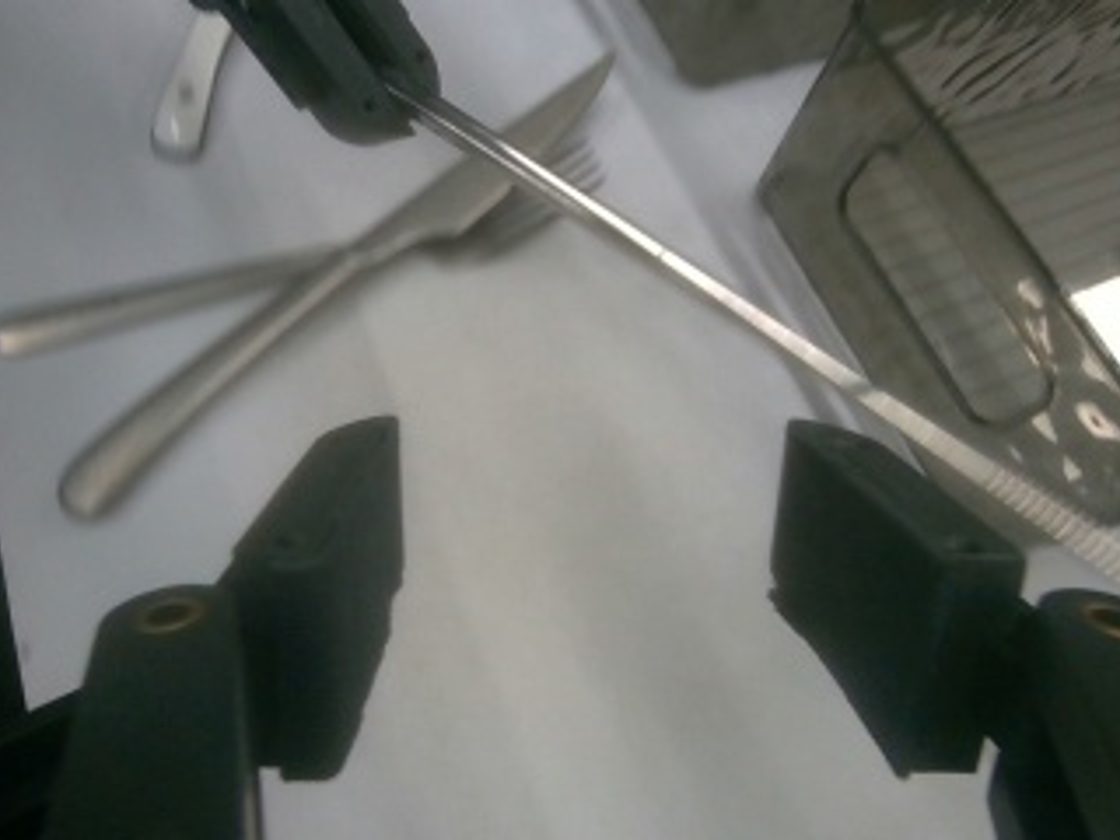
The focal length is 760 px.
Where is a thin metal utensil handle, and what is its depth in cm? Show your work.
Location: (106, 470)
Edges: (65, 507), (354, 247)
Size in the image = sqrt((354 - 65)**2 + (507 - 247)**2) = 389 px
Real size ~ 11.0 cm
Distance from the camera = focal length * real size / size in the image = 760 * 11.0 / 389 = 21.5 cm
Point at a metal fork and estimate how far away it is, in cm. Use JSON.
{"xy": [75, 320], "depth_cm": 22.9}
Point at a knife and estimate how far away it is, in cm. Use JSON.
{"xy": [446, 208], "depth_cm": 24.3}
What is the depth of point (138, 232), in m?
0.243
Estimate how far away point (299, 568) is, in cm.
7.0
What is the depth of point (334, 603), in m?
0.073
